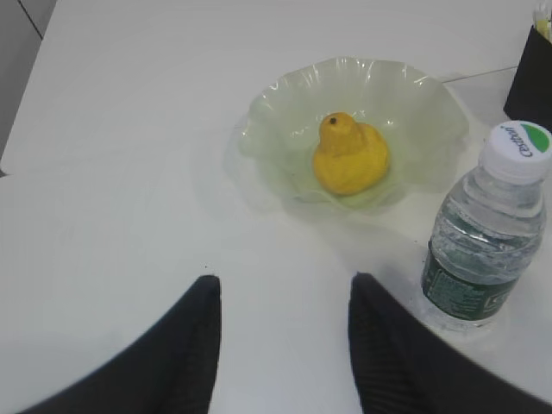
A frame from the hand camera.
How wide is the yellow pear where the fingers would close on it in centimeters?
7.1
